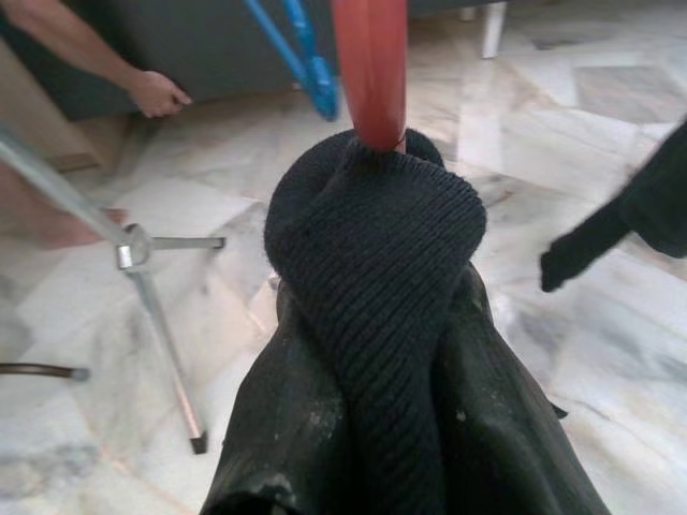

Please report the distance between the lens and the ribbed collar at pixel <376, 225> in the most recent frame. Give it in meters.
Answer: Around 0.066 meters.
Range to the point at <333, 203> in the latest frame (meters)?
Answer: Around 0.069 meters.
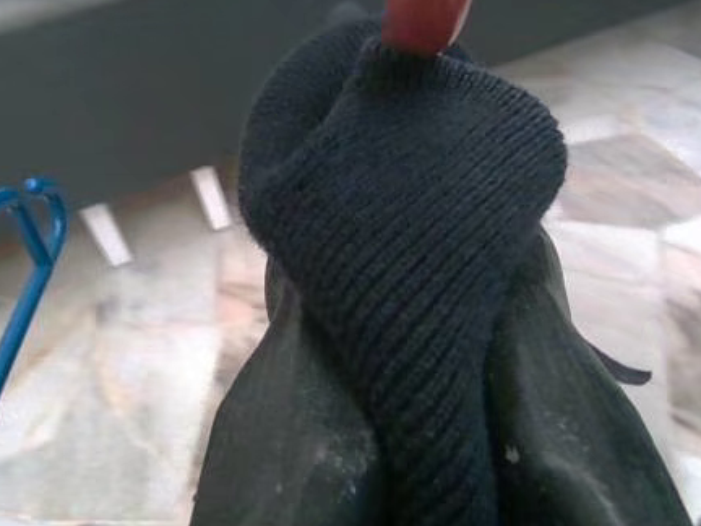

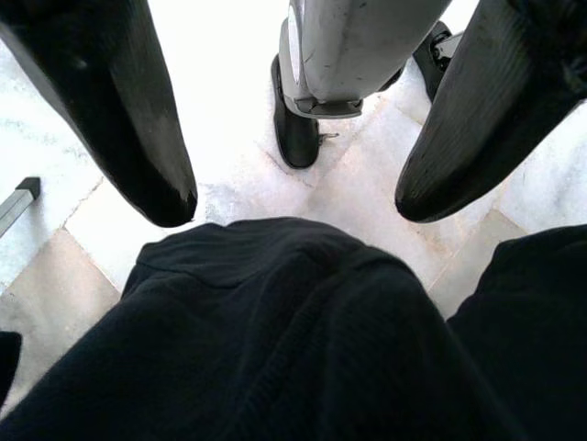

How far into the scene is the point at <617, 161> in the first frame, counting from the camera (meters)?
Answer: Around 1.021 meters.
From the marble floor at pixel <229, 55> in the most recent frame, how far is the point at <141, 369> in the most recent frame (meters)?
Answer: Around 0.612 meters.
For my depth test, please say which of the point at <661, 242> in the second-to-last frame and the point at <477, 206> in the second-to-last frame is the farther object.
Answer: The point at <661, 242> in the second-to-last frame.
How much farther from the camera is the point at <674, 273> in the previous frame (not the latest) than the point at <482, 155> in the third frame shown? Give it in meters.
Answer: 0.966 meters.
